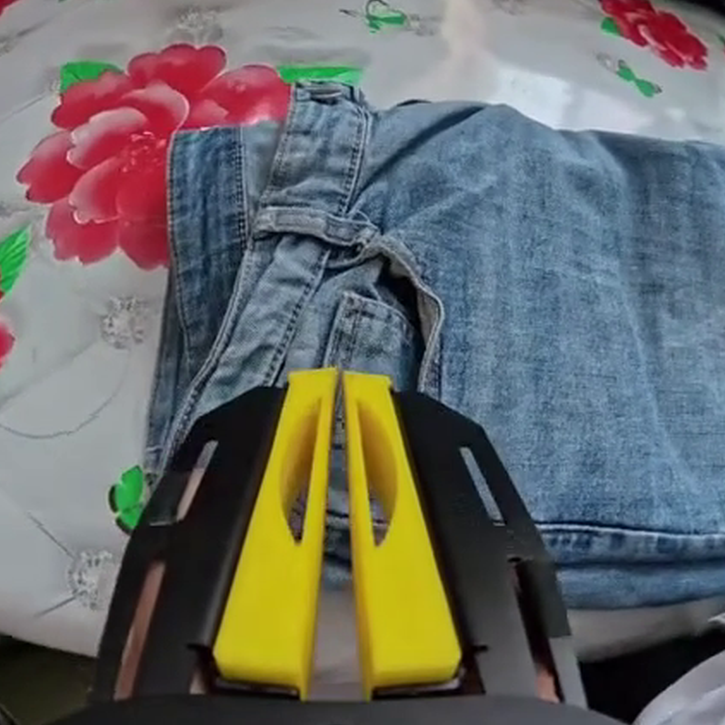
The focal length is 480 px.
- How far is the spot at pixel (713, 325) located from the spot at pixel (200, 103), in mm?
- It comes to 440 mm.
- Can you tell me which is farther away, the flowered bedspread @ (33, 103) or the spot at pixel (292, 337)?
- The flowered bedspread @ (33, 103) is more distant.
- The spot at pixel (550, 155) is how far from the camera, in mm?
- Around 302 mm.
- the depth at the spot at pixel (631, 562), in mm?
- 254 mm or so.
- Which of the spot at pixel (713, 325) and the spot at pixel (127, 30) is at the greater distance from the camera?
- The spot at pixel (127, 30), I'd say.
